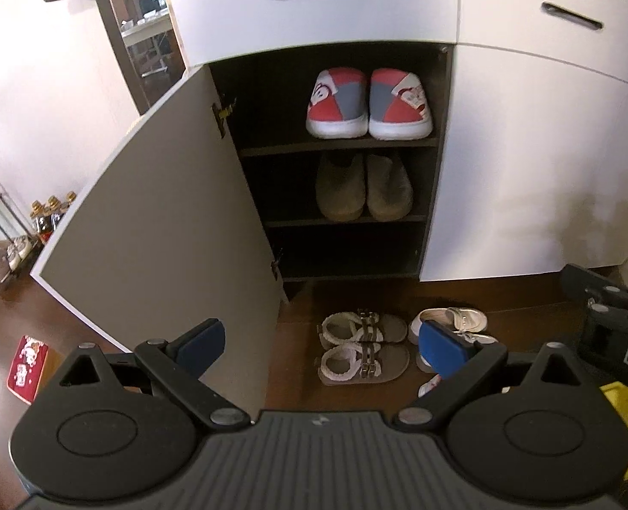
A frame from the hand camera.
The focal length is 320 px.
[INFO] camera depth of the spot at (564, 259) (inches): 28
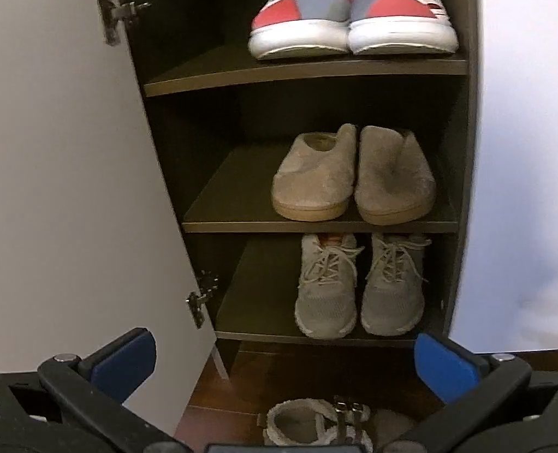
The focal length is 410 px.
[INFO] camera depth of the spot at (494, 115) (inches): 14
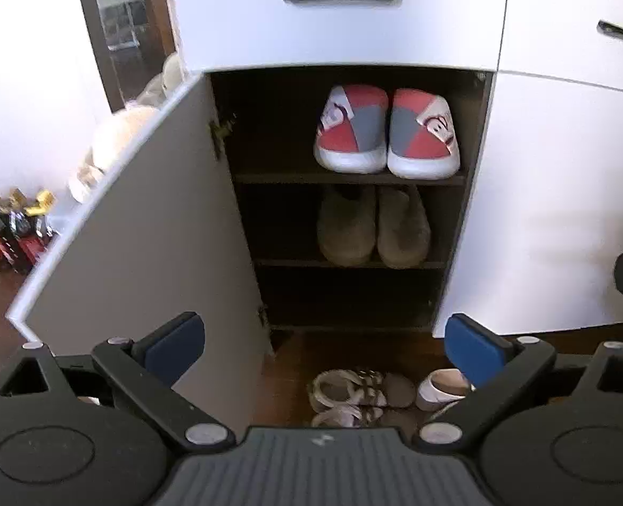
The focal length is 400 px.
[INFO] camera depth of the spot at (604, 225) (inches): 23
